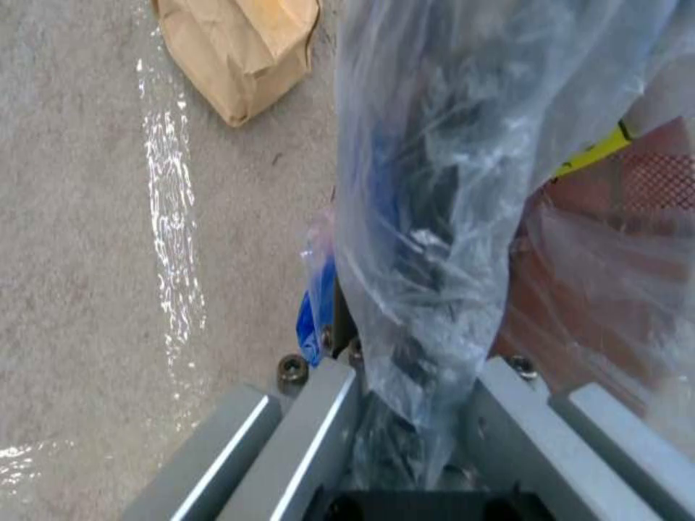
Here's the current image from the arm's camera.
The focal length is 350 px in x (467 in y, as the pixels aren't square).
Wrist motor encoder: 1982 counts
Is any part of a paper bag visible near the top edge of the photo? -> Yes, a brown one
At what distance from the camera does the brown paper bag near (239, 51) appear? -> 30.6 cm
How far away does the spot at (276, 93) sit from the point where this was shot? -> 34.9 cm
i need the depth for the spot at (61, 296) -> 33.9 cm
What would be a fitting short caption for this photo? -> Metal gripper jaws below a bunched-up clear plastic bag, with a speckled grey surface to the left.
What depth would a depth sensor at the camera report for the spot at (306, 20)? -> 31.5 cm
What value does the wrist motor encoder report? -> 1982 counts
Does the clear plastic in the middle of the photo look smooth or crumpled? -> Crumpled
